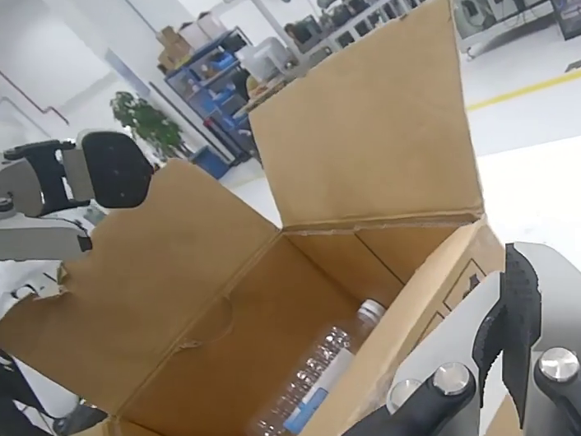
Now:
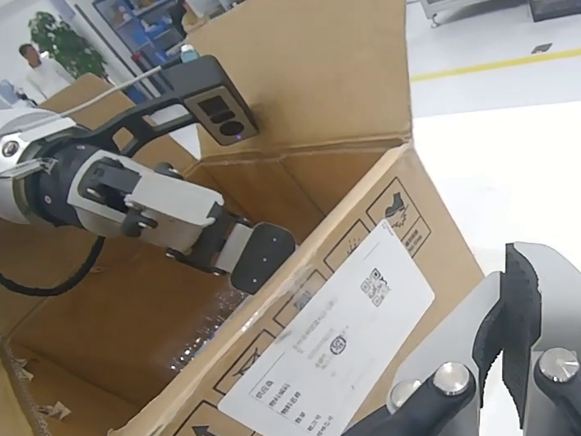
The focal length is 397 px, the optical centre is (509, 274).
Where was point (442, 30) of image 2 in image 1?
[477, 61]
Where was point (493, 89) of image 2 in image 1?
[531, 112]
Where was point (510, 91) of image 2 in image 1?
[548, 113]
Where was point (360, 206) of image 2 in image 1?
moved
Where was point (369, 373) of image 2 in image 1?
out of view
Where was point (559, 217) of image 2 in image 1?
out of view
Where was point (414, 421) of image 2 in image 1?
on the gripper
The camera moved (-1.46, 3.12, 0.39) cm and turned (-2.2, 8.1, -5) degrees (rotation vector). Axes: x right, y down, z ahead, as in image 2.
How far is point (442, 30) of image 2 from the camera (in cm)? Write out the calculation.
Same point in image 1: (477, 61)
Lens distortion: too large to triangulate
Depth ≈ 319.8 cm
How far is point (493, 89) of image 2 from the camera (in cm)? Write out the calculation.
Same point in image 1: (531, 112)
Lens distortion: small
Corrected for the turn = (531, 112) rotated by (2.2, -8.1, 5) degrees = (490, 94)
Parallax in y = 94 − 89 = 5 px, too small to triangulate
Depth ≈ 217.2 cm
